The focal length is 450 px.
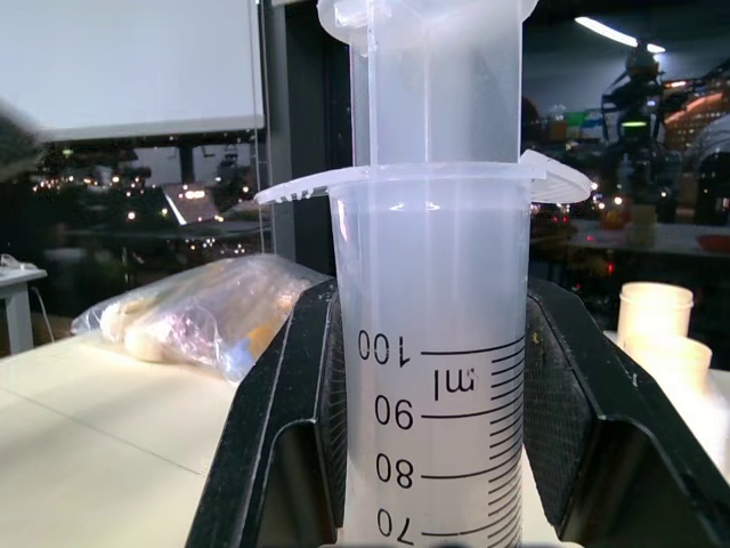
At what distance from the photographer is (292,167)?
31.67 inches

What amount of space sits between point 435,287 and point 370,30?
4.2 centimetres

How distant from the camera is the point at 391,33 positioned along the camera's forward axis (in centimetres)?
7.1

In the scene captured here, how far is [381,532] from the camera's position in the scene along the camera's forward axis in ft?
0.257

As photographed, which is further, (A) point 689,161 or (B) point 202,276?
(A) point 689,161

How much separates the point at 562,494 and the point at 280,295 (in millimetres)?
444

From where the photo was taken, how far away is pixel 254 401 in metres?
0.063

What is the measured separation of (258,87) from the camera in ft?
2.648

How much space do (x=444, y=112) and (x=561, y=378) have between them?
4.5 centimetres

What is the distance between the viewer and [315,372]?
0.067 metres

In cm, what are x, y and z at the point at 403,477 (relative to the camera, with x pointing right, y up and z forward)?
(0.7, -3.4, 7.4)

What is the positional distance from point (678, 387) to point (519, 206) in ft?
1.154

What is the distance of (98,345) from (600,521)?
65.2cm

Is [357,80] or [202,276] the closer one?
[357,80]

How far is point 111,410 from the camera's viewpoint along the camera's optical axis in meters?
0.441

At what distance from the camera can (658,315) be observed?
38.9 centimetres

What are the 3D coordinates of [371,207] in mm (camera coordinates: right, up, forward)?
(2, 11, 71)

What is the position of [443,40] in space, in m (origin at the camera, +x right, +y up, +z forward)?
(0.013, 0.036, 0.070)

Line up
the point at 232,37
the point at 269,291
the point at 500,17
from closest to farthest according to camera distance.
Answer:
1. the point at 500,17
2. the point at 269,291
3. the point at 232,37

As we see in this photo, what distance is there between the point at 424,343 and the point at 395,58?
0.045m

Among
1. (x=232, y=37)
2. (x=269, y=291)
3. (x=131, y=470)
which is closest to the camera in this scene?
(x=131, y=470)

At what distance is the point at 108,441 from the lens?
390mm

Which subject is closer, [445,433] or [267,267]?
[445,433]
